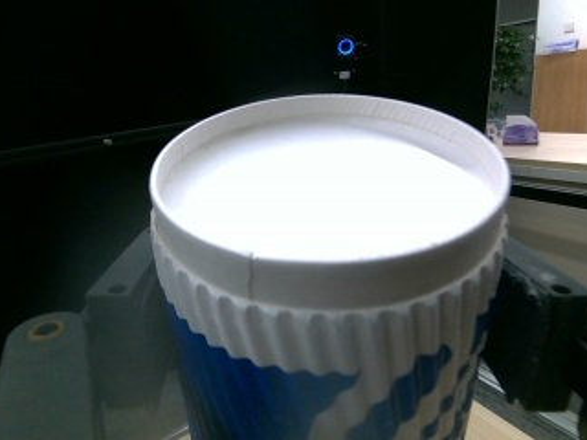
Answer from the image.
<question>Order the spot at pixel (193,362) and the spot at pixel (393,59) by distance to the camera: which is closest?</question>
<answer>the spot at pixel (193,362)</answer>
<question>what is distance of the spot at pixel (334,24) to the camera
Use feet.</question>
<answer>4.9 feet</answer>
<question>the depth at the spot at pixel (547,105) in feet?</question>
<answer>13.8 feet</answer>
